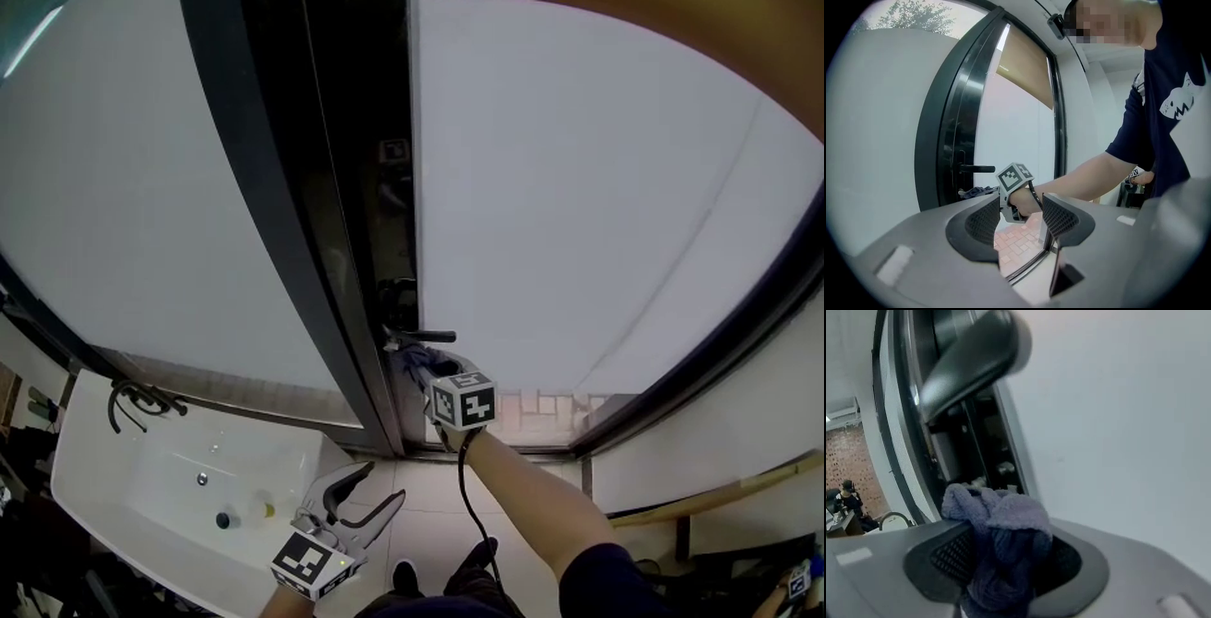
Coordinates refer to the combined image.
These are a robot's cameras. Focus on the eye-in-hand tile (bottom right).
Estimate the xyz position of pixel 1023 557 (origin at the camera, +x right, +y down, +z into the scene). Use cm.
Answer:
(0.4, 6.5, 8.8)

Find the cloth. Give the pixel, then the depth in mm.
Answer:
[989,514], 90 mm

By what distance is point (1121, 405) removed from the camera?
75 mm

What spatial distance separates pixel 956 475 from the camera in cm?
16.3

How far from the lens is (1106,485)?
10.1 centimetres

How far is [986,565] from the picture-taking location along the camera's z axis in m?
0.089

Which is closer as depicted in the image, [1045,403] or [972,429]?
[1045,403]

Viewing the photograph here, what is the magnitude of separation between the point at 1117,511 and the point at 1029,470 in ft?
0.285

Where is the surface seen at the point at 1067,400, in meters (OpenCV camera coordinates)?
(0.037, -0.047, 0.095)

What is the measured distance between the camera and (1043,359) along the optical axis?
3.56 inches

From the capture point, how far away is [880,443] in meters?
1.579

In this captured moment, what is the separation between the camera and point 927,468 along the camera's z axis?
0.540 feet

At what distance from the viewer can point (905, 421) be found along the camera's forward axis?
0.478ft

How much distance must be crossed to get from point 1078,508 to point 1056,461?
4.9 cm

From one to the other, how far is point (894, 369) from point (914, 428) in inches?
3.91

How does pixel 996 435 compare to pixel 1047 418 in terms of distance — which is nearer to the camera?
pixel 1047 418

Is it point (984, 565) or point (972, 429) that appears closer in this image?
point (984, 565)

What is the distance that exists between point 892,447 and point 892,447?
10 mm
